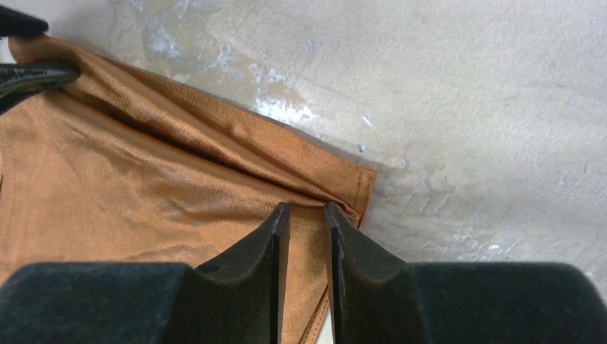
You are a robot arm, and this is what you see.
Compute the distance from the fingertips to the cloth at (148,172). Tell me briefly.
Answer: 9.8 centimeters away.
